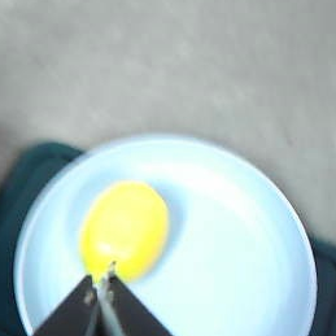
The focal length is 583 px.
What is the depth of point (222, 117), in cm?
48.6
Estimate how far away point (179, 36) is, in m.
0.532
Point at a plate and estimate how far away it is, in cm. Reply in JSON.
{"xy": [247, 270], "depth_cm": 40.7}
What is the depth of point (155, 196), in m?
0.394
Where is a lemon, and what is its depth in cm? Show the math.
Location: (123, 229)
Opposite edges: (80, 231), (168, 231)
Size in the image = 168 - 80 = 88 px
Real size ≈ 5.8 cm
Depth = focal length * real size / size in the image = 583 * 5.8 / 88 = 38.4 cm
